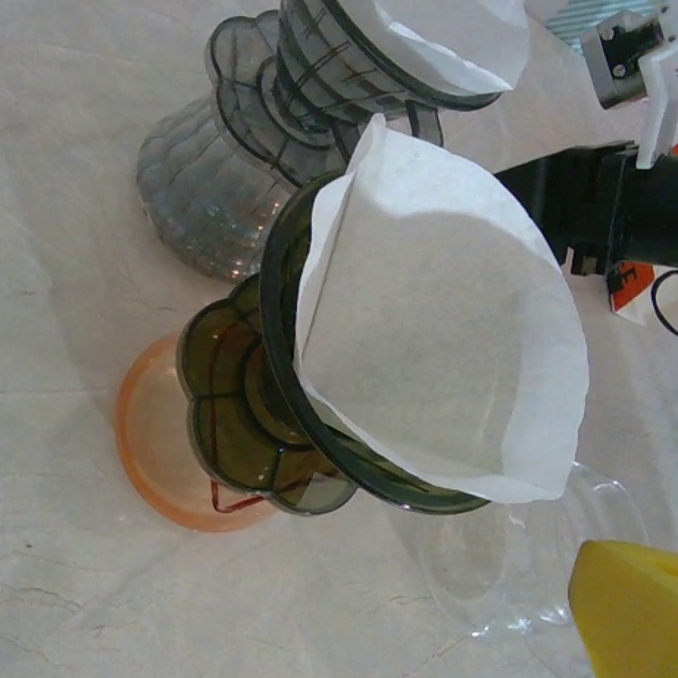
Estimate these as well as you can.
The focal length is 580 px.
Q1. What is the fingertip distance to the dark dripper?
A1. About 0.122 m

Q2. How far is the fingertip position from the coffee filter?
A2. About 0.129 m

